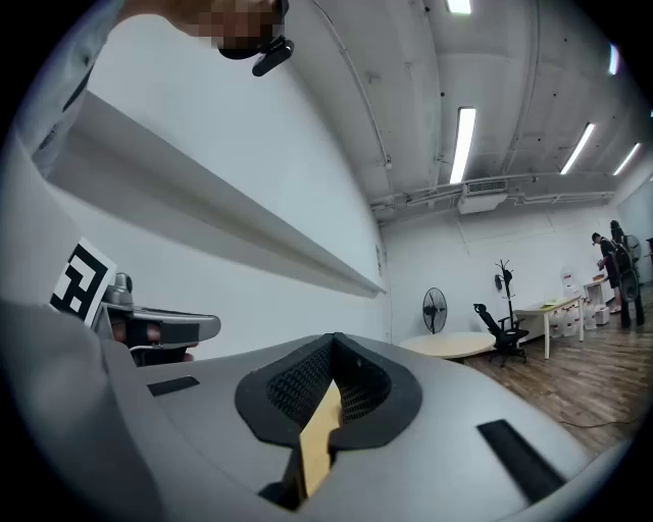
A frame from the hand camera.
Prompt: Determine the additional camera distance of the spot at pixel (461,264) over the spot at pixel (216,144).
Response: 2.17m.

Prompt: From the camera's point of view, how much farther is the spot at pixel (420,295) than the spot at pixel (243,175)?
Response: 2.31m.

Prompt: distance from camera to the spot at pixel (416,312)?
Response: 2.63m.

